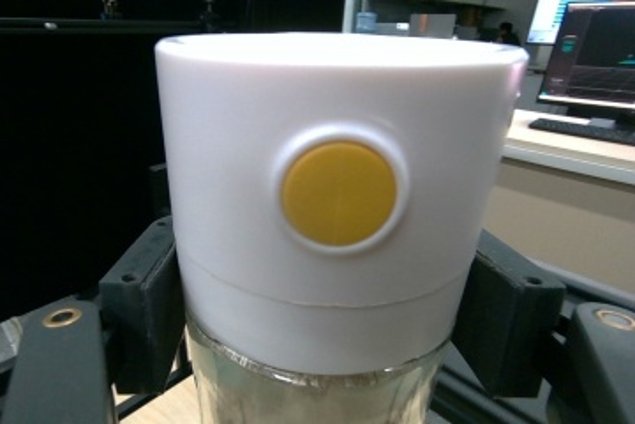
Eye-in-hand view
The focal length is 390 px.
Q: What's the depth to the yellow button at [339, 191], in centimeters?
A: 5 centimeters
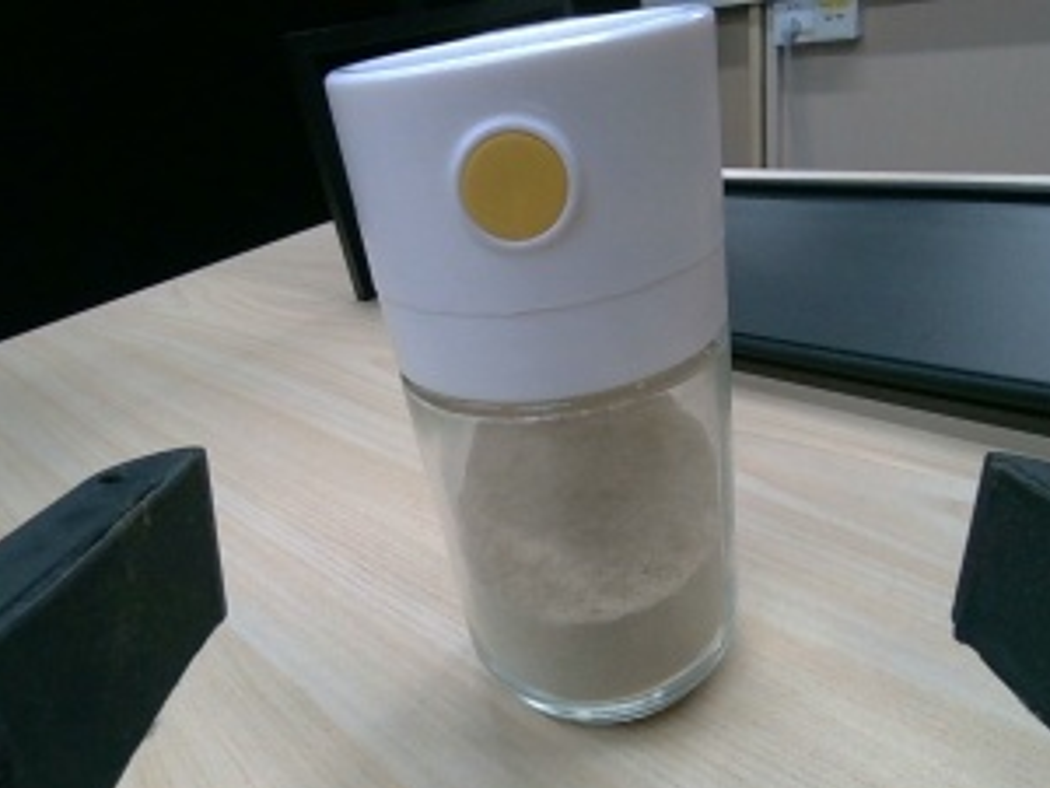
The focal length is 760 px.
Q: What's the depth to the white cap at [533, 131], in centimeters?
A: 10 centimeters
